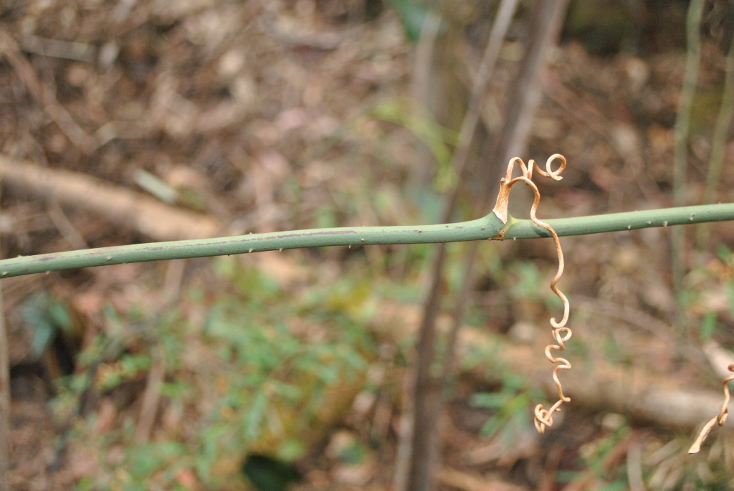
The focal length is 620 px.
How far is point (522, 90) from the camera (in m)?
0.270
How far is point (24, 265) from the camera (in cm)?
16.2
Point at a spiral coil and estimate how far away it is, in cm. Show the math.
Location: (555, 325)
Opposite edges: (531, 160), (551, 424)
Size in the image = √((551 − 531)² + (424 − 160)²) = 265 px
Physical size ≈ 8.0 cm
Distance from the camera = focal length × physical size / size in the image = 620 × 8.0 / 265 = 18.7 cm
